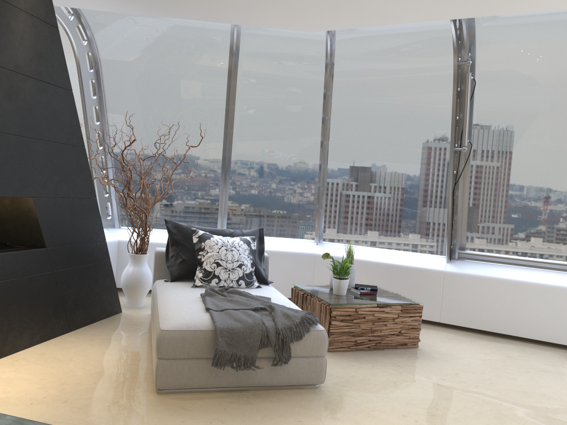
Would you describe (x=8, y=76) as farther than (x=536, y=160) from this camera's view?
No

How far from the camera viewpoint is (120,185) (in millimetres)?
6196

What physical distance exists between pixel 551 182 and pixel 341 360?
9.81 feet

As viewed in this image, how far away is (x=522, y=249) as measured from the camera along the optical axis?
5.46m

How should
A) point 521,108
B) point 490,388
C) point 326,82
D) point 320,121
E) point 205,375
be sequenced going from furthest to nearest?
point 320,121, point 326,82, point 521,108, point 490,388, point 205,375

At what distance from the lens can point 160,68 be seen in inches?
227

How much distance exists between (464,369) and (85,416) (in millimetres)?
2913

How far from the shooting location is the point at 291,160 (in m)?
6.23

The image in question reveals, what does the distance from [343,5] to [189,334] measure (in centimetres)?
284

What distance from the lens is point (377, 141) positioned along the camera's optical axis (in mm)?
5867

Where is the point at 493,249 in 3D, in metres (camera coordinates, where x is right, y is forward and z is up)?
(2.40, 5.60, -0.42)

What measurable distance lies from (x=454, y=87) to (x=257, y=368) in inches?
138

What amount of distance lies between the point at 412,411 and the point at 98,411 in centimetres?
192

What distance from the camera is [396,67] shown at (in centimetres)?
550

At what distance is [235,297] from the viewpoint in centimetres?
378

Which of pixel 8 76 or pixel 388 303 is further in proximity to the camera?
pixel 388 303

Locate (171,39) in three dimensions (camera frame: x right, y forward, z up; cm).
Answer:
(-127, 557, 196)

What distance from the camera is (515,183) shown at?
17.4 feet

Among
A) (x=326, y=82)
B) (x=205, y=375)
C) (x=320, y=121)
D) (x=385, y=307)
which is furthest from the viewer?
(x=320, y=121)

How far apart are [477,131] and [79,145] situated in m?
4.02

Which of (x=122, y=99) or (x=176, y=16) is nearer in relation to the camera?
(x=176, y=16)

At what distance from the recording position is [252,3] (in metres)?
4.12

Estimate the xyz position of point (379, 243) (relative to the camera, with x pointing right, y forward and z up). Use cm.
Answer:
(121, 623, -39)
